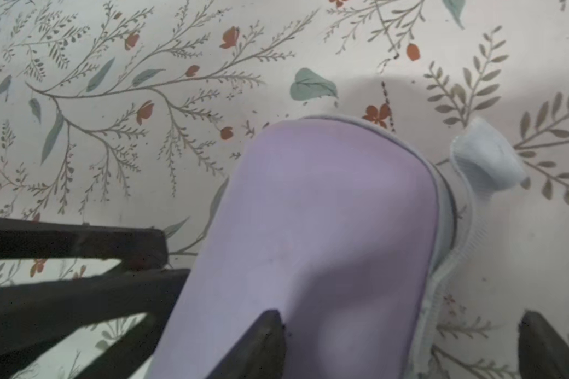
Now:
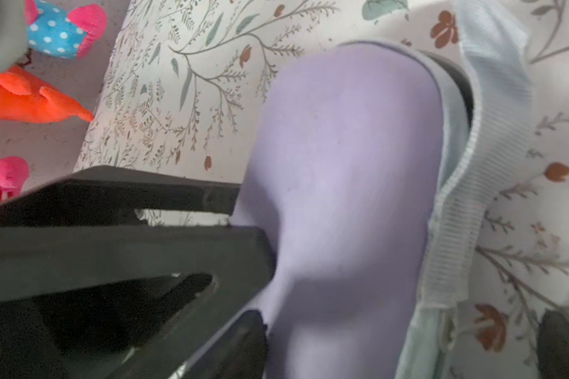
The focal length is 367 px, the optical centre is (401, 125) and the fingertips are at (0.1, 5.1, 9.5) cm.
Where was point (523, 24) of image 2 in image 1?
[437, 129]
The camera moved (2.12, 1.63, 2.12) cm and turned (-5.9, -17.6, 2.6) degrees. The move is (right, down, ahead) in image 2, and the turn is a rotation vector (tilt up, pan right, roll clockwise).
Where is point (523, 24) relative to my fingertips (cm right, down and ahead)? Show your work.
In image 1: (437, 129)
Lens distortion: small, but non-square pixels can throw off triangulation
Depth ~ 12.7 cm
Right of the camera ~ 4.2 cm
Down from the camera ~ -3.3 cm
Offset = (right, down, depth) - fingertips = (4.2, -3.3, 12.7) - (0.1, 5.1, 9.5) = (4.1, -8.4, 3.2) cm
Between the fingers? no
